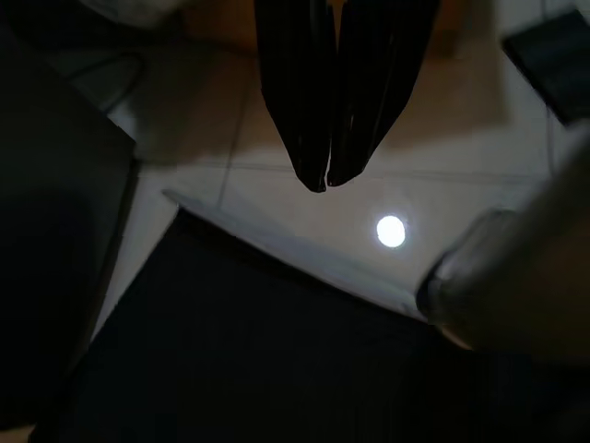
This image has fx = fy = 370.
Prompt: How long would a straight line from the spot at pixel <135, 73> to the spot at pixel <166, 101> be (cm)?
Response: 10.6 cm.

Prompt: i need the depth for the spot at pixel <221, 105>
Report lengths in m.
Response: 0.795 m.

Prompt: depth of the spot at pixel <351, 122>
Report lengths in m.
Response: 0.079 m.

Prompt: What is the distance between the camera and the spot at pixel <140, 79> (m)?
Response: 0.830 m.

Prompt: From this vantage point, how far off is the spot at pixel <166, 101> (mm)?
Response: 813 mm.

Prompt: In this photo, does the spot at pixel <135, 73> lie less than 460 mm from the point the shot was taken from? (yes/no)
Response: No.

